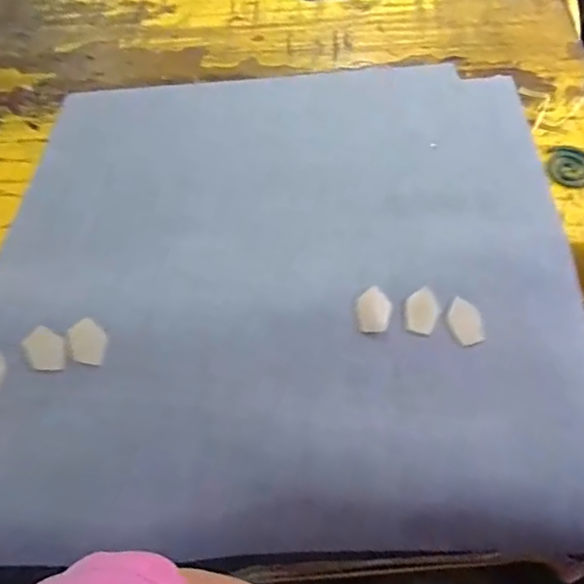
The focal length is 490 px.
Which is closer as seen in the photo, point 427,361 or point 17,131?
point 427,361

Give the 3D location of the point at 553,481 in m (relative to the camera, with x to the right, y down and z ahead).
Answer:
(0.262, 0.189, 0.482)

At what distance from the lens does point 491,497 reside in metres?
0.50

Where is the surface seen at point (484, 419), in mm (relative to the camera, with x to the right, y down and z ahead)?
(205, 135, 514)

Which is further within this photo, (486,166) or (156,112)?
(156,112)

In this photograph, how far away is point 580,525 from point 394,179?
1.501 feet

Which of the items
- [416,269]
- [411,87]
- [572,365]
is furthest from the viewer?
[411,87]

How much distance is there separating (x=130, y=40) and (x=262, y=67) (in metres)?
0.28

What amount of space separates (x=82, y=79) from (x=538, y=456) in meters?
0.93

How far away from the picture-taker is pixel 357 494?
20.49 inches

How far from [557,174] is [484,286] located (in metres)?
0.21

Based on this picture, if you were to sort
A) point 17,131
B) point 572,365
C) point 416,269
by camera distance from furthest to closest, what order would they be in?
point 17,131, point 416,269, point 572,365

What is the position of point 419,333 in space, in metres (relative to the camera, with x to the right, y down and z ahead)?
(0.147, 0.046, 0.553)

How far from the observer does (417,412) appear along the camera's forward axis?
53.2cm

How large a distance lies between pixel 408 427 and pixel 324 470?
0.10 meters

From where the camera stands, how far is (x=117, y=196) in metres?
0.69

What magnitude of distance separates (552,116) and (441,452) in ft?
1.71

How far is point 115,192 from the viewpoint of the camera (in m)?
0.69

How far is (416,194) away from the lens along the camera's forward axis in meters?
0.66

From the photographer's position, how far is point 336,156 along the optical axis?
27.27 inches

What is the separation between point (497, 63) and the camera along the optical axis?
765mm

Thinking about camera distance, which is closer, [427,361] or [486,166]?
[427,361]

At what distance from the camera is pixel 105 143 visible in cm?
73.0
